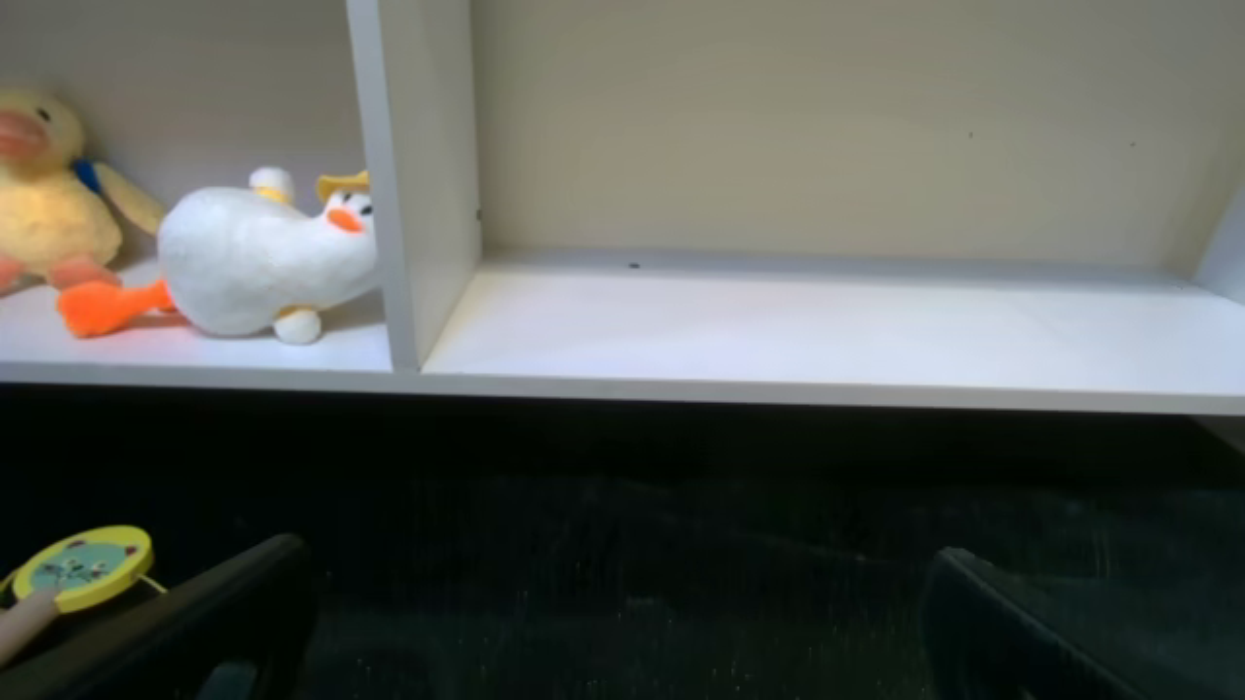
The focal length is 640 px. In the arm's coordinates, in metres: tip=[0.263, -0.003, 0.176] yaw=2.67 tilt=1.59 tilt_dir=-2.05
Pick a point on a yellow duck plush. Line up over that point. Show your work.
Yellow duck plush: pixel (59, 224)
Going straight down, the gripper lands: below the image
Error right in the image ≈ -0.339 m
Error up in the image ≈ 0.293 m
Image right, in the arm's axes = (cos(yaw), sin(yaw)) = (cos(2.67), sin(2.67)) = (-0.891, 0.454)
Image up, in the arm's axes = (-sin(yaw), cos(yaw)) = (-0.454, -0.891)
Move = error right × image right + error up × image up = -0.339 × (-0.891, 0.454) + 0.293 × (-0.454, -0.891) = (0.169, -0.415) m
Target = tip + move = (0.263, -0.003) + (0.169, -0.415) = (0.432, -0.418) m
Distance to move = √(0.169² + (-0.415)²) = 0.448 m
Lined up before moving (within 0.02 m)? 0.448 ≥ 0.02, so no
